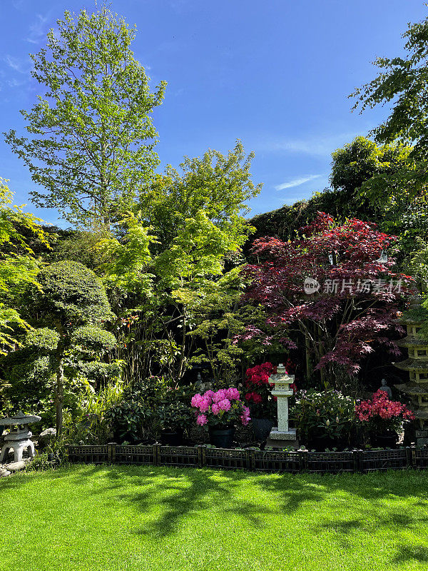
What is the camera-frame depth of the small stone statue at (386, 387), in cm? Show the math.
Edges: (381, 380), (392, 399)
Real size across the line of sight: about 34.0 cm
Apparent size = sqrt((392 - 381)^2 + (399 - 380)^2) = 22 px
Focal length: about 340 px
Depth = focal length * real size / apparent size = 340 * 34.0 / 22 = 525.5 cm
